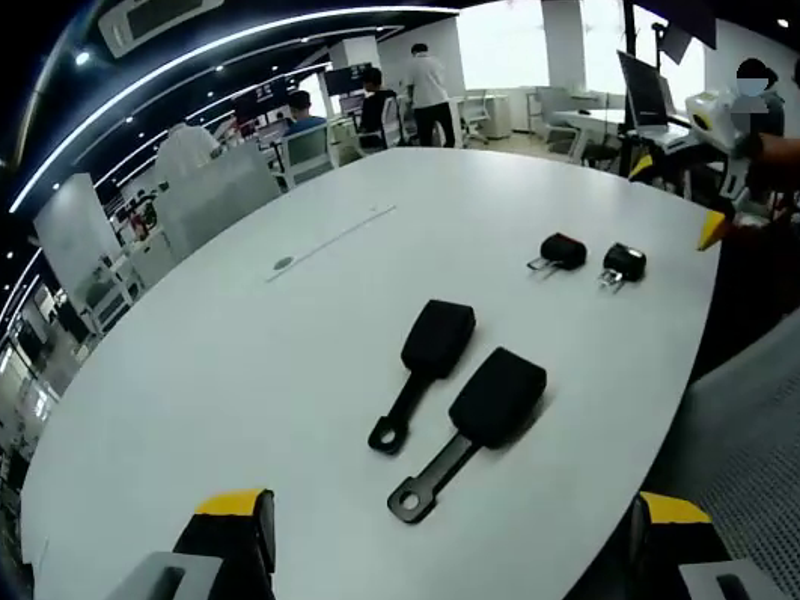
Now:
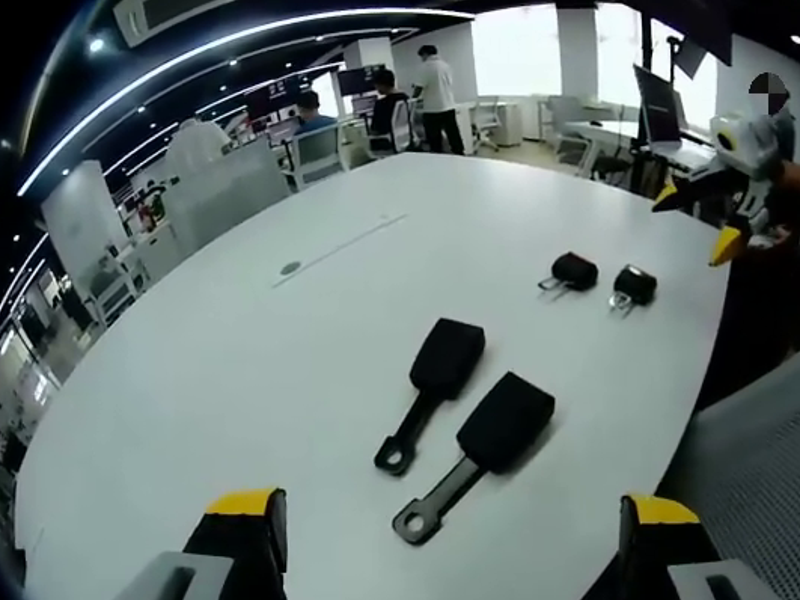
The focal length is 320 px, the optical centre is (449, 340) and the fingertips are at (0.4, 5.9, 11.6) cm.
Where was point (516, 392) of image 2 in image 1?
[507, 367]
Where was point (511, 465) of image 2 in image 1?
[505, 439]
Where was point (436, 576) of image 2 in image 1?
[431, 558]
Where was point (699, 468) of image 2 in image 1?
[697, 432]
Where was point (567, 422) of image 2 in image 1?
[560, 395]
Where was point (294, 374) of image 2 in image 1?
[286, 364]
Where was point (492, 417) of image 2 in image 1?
[484, 393]
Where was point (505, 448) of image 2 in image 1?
[498, 423]
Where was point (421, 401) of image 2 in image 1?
[412, 381]
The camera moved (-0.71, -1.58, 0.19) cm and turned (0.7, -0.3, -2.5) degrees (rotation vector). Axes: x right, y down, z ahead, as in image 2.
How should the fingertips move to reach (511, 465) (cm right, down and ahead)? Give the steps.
Same point in image 1: (505, 439)
Lens distortion: too large to triangulate
Depth ≈ 23.3 cm
Right of the camera ≈ 4.9 cm
Down from the camera ≈ 9.7 cm
Offset = (right, down, depth) - fingertips = (4.9, 9.7, 23.3) - (0.4, 5.9, 11.6) = (4.5, 3.8, 11.7) cm
If I closed now, would that point be between the fingertips? no
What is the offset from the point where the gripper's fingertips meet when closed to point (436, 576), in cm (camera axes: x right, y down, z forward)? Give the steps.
Same point in image 1: (431, 558)
Lens distortion: too large to triangulate
Depth ≈ 17.8 cm
Right of the camera ≈ -0.9 cm
Down from the camera ≈ 16.3 cm
Offset = (right, down, depth) - fingertips = (-0.9, 16.3, 17.8) - (0.4, 5.9, 11.6) = (-1.3, 10.4, 6.2) cm
If I closed now, would that point be between the fingertips? no
